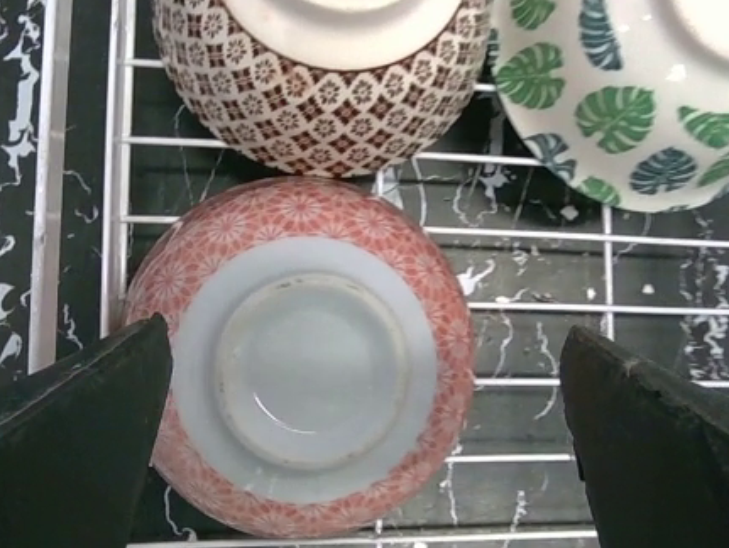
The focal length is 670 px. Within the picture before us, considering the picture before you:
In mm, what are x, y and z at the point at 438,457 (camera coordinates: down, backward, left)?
(52, -190, -21)

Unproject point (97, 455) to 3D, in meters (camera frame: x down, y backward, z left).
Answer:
(0.031, -0.113, 0.045)

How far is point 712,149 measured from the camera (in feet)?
0.680

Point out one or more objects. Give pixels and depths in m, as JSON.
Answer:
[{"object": "green-leaf bowl", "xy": [653, 34], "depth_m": 0.191}, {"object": "brown-patterned bowl", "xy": [322, 9], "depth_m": 0.167}, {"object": "pink bowl", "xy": [298, 357], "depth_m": 0.166}]

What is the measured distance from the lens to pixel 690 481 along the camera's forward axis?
8.8 cm

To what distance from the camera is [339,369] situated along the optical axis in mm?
167

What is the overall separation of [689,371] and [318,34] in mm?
219

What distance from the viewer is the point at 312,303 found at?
0.546 feet

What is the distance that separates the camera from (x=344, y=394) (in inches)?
6.56

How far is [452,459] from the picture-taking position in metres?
0.271

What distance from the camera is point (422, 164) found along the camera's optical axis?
0.275 m

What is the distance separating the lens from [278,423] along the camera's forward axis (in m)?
0.164

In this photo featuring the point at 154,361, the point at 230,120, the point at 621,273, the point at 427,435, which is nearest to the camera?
the point at 154,361

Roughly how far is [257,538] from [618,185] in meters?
0.188

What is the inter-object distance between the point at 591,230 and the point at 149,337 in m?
0.206

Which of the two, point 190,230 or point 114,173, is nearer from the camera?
point 190,230

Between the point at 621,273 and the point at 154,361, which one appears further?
the point at 621,273

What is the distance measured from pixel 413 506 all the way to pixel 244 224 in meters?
0.149
